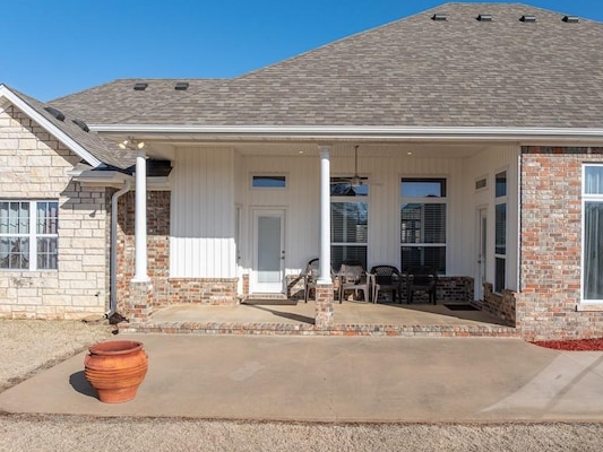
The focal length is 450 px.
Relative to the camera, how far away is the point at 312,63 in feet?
33.9

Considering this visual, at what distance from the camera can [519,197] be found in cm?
773

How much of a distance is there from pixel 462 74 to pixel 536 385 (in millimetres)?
6697

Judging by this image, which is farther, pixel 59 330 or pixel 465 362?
pixel 59 330

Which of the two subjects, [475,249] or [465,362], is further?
[475,249]

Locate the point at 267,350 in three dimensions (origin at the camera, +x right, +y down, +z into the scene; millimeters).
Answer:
(-518, 1932, 6978)

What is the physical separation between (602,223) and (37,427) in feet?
28.4

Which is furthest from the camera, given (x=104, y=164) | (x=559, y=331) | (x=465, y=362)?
(x=104, y=164)

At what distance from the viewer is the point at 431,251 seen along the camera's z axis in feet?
36.7

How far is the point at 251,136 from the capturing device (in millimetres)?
8018

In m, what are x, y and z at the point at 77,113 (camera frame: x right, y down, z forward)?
(-5.94, -2.98, 12.48)

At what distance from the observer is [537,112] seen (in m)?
7.93

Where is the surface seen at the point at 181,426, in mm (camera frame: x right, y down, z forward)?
(-1155, 1943, 4394)

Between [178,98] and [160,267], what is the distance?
3.76 metres

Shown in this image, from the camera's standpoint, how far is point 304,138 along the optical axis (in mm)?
7982

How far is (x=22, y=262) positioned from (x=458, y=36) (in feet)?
37.4

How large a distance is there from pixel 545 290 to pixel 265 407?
5.49m

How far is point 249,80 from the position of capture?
963cm

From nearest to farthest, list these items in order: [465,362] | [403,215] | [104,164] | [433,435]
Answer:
1. [433,435]
2. [465,362]
3. [104,164]
4. [403,215]

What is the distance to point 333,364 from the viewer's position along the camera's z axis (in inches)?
246

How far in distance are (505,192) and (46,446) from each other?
8.06 meters

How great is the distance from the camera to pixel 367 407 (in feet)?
15.6

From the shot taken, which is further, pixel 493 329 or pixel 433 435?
pixel 493 329
